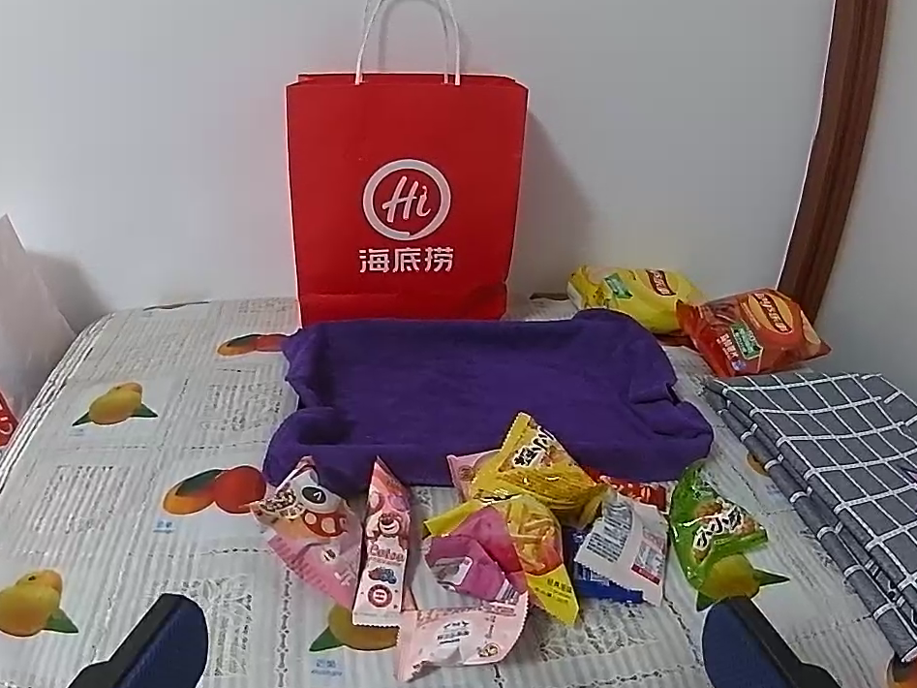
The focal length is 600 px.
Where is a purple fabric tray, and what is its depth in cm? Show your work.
Location: (405, 392)
Edges: (296, 410), (672, 392)
Apparent size = sqrt((672 - 296)^2 + (410 - 392)^2) = 376 px
Physical size ≈ 32.0 cm
Depth = focal length * physical size / apparent size = 600 * 32.0 / 376 = 51.1 cm
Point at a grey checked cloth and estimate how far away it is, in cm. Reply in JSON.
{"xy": [904, 511], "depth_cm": 39.4}
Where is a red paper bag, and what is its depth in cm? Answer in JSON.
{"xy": [405, 166], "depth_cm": 51.9}
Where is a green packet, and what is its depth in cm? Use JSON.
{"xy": [711, 528], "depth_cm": 37.8}
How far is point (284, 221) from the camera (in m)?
0.65
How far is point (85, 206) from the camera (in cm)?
57.7
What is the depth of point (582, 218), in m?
0.70
